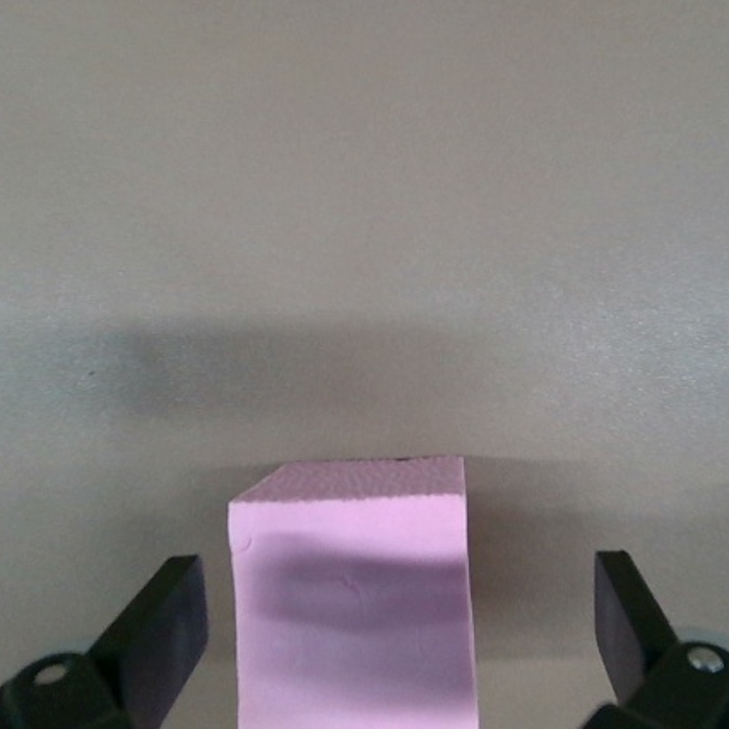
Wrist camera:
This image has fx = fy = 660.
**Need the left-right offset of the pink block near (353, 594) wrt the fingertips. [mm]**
Just about 11 mm to the left.

